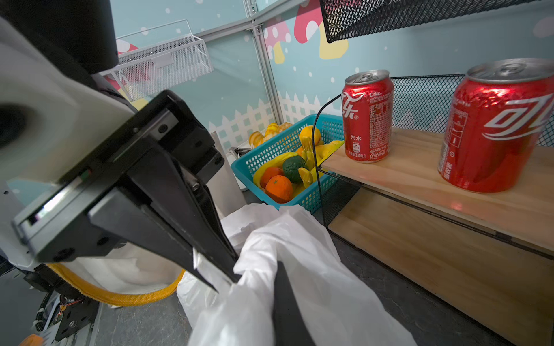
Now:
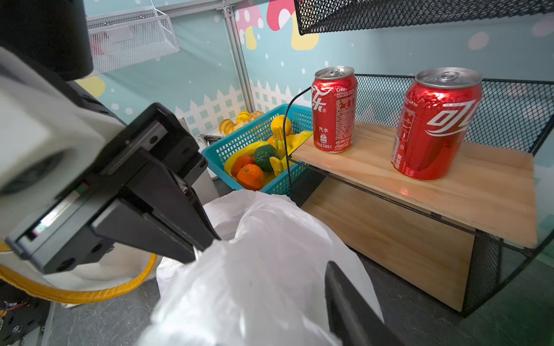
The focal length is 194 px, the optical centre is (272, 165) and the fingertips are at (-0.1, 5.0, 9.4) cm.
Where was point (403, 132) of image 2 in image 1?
[453, 137]
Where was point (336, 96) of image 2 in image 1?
[370, 101]
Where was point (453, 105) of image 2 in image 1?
[520, 103]
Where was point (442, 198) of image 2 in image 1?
[510, 215]
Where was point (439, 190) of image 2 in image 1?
[505, 205]
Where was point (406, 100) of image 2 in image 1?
[456, 100]
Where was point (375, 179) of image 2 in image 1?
[420, 191]
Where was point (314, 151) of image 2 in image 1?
[346, 161]
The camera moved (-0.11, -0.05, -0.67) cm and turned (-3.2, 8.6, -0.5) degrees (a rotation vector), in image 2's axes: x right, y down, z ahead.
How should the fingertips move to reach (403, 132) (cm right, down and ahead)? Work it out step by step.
Same point in image 1: (453, 137)
Lens distortion: small
Corrected for the turn = (453, 137) rotated by (3.2, -8.6, 0.5) degrees = (406, 131)
Disparity in x = 406 - 403 = 3 px, too small to triangulate
Depth by eye ~ 23.4 cm
Right of the camera ~ 15.9 cm
Down from the camera ~ -3.8 cm
Offset = (right, down, depth) - fingertips = (15.9, -3.8, 23.4) - (-0.1, 5.0, 9.4) = (16.0, -8.8, 14.0) cm
Between the fingers? no
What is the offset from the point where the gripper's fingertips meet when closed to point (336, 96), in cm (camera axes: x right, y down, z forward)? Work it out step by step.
Same point in image 1: (370, 101)
Lens distortion: small
Corrected for the turn = (370, 101) rotated by (3.2, -8.6, 0.5) degrees = (338, 94)
Disparity in x = 338 - 336 = 2 px, too small to triangulate
Depth by eye ~ 26.4 cm
Right of the camera ~ 8.8 cm
Down from the camera ~ -8.8 cm
Offset = (right, down, depth) - fingertips = (8.8, -8.8, 26.4) - (-0.1, 5.0, 9.4) = (8.9, -13.8, 17.0) cm
Between the fingers? no
